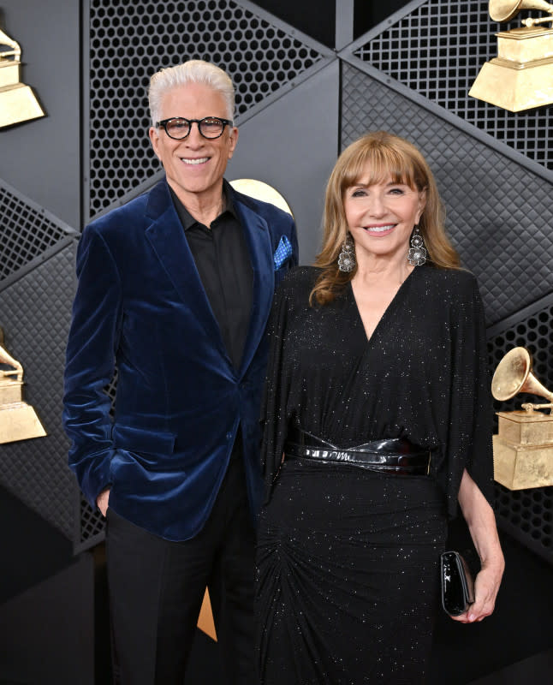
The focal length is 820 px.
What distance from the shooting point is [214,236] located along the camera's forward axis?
2.06 metres

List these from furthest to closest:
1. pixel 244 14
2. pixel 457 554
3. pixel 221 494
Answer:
pixel 244 14
pixel 221 494
pixel 457 554

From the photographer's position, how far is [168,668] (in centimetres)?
210

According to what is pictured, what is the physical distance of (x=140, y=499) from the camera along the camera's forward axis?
201cm

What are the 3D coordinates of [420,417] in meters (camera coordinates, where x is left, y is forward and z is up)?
(-0.31, 1.75, -0.16)

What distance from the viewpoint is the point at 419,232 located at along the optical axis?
189 cm

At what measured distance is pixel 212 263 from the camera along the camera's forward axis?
6.72 ft

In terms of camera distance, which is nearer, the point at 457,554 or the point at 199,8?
the point at 457,554

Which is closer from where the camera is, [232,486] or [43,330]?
[232,486]

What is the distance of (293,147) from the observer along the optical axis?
2.58 metres

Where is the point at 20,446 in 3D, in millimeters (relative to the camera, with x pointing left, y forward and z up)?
(947, 3035, -385)

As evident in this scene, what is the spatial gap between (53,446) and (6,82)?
1.28 m

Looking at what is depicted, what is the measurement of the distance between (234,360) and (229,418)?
0.46 feet

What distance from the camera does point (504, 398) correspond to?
2352 mm

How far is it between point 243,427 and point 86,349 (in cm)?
43

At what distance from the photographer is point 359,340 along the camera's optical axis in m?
1.80

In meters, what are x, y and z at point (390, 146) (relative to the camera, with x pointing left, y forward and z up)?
(-0.25, 1.80, 0.43)

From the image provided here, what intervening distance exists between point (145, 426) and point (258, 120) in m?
1.13

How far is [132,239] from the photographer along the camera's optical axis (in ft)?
6.49

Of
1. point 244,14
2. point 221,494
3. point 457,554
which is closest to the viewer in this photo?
point 457,554

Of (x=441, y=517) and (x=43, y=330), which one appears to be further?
(x=43, y=330)

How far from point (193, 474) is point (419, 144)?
1213mm

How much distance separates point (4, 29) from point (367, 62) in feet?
4.21
